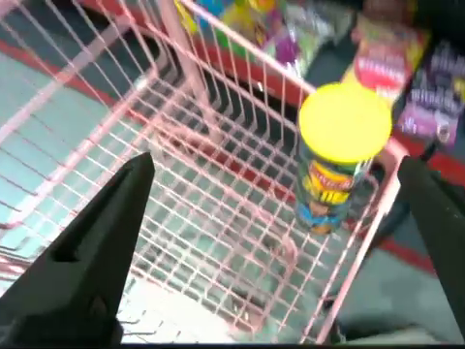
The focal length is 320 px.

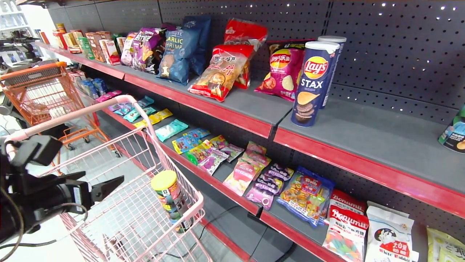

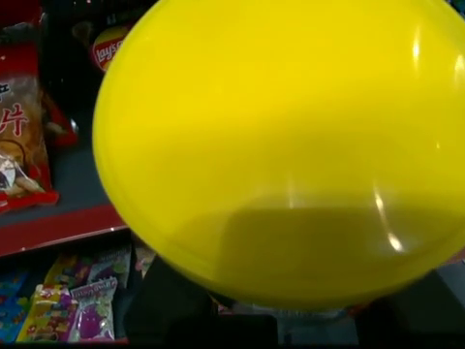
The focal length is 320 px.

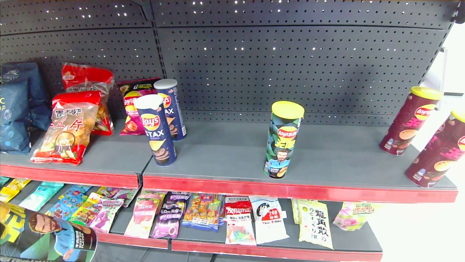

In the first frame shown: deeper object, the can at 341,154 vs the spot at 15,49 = spot at 15,49
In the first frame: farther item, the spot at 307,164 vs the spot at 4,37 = spot at 4,37
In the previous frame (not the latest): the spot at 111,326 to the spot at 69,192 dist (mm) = 406
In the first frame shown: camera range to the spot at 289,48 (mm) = 637
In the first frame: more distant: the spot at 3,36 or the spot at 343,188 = spot at 3,36
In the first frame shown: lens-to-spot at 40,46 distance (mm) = 1204
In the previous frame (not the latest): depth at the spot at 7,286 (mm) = 837
